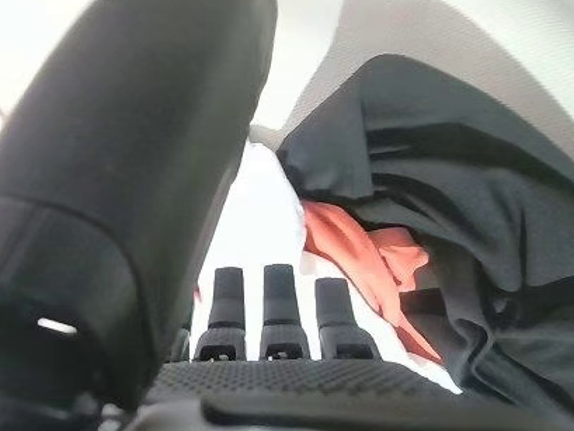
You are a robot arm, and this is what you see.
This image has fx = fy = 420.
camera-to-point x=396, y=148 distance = 0.311 meters
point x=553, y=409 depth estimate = 0.307 meters
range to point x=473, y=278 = 0.296 meters
